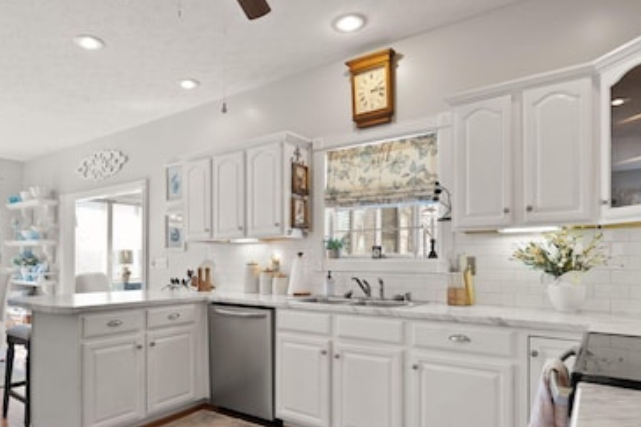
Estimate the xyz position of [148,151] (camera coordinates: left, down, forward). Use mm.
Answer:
(1899, -654, 4757)

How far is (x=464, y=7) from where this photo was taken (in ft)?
9.95

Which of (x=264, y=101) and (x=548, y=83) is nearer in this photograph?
(x=548, y=83)

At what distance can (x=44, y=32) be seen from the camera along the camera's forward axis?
2940 millimetres

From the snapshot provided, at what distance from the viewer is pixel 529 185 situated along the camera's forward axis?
8.41 ft

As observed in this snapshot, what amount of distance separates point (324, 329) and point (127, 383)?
4.24ft

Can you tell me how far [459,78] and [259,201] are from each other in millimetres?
1577

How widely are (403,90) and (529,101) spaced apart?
92cm

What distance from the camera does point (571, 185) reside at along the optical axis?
8.10 feet

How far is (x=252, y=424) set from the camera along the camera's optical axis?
2919mm

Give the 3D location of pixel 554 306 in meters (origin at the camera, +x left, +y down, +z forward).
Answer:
(-1.22, 0.52, 2.56)

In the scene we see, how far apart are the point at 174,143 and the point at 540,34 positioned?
3.20 m

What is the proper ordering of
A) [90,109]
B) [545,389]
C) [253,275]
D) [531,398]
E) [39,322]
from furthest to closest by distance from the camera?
[90,109] > [253,275] > [39,322] > [531,398] > [545,389]

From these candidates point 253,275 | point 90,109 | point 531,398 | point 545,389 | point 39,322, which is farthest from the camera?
point 90,109

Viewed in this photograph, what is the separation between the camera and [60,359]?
8.03 ft

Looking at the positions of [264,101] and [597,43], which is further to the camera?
[264,101]

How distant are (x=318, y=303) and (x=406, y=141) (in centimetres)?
130

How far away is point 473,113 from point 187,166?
2.35m

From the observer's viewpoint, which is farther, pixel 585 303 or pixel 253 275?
pixel 253 275

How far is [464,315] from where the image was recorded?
2.35 meters

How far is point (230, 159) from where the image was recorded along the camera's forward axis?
3.65 meters

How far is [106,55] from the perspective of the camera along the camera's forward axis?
3.33 meters

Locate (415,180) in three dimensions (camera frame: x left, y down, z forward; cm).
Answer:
(-62, -21, 324)
